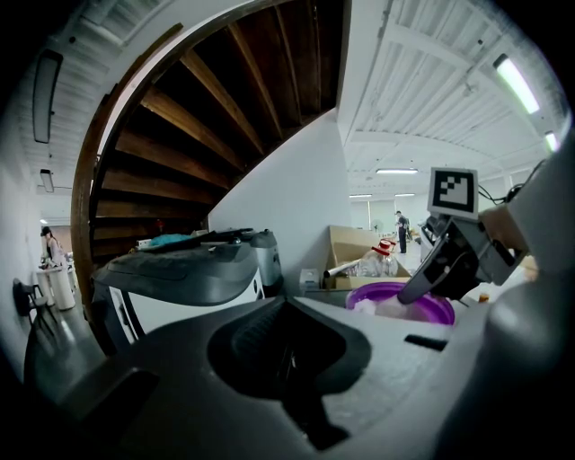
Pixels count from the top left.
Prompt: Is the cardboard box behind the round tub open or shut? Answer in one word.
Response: Open

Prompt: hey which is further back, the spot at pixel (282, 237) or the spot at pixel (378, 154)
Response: the spot at pixel (378, 154)

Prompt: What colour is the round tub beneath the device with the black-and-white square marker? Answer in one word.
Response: Purple

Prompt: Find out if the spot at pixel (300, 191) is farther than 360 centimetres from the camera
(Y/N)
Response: N

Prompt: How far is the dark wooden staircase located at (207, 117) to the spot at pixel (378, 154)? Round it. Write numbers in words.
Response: three hundred thirty-nine centimetres

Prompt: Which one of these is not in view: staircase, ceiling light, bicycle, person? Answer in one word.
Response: Bicycle

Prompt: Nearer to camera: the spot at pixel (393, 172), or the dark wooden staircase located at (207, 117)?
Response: the dark wooden staircase located at (207, 117)

